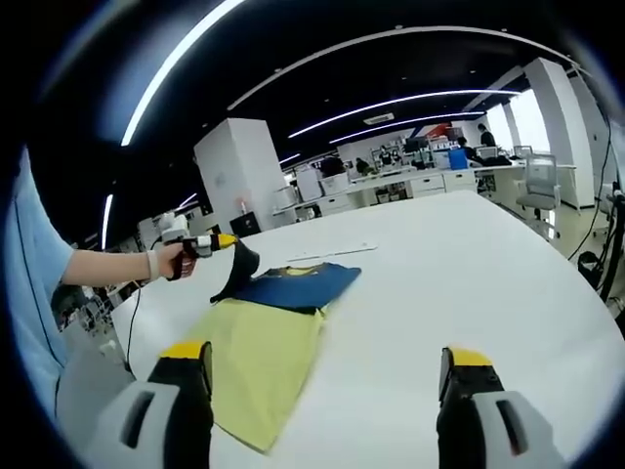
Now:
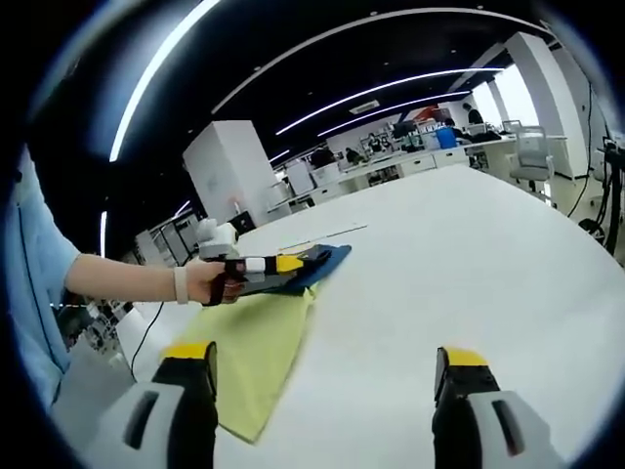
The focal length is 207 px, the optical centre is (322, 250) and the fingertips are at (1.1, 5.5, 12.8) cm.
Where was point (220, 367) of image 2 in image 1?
[215, 370]
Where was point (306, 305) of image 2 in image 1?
[317, 326]
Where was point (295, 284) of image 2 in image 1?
[305, 303]
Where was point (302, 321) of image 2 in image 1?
[313, 342]
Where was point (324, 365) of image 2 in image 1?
[335, 386]
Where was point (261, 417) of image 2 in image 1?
[273, 430]
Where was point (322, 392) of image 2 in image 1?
[333, 410]
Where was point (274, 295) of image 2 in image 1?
[284, 310]
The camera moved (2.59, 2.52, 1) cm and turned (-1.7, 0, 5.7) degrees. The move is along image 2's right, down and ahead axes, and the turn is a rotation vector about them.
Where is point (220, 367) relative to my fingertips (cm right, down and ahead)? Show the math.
Same point in image 1: (215, 370)
Lens distortion: too large to triangulate
Depth by eye ≈ 22.9 cm
Right of the camera ≈ -14.3 cm
Down from the camera ≈ 16.4 cm
Offset = (right, down, depth) - fingertips = (-14.3, 16.4, 22.9) - (1.1, 5.5, 12.8) = (-15.4, 10.9, 10.1) cm
Between the fingers? no
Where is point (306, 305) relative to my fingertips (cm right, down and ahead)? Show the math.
Same point in image 1: (317, 326)
Lens distortion: too large to triangulate
Depth by eye ≈ 29.0 cm
Right of the camera ≈ -2.4 cm
Down from the camera ≈ 7.9 cm
Offset = (right, down, depth) - fingertips = (-2.4, 7.9, 29.0) - (1.1, 5.5, 12.8) = (-3.5, 2.4, 16.2) cm
Between the fingers? no
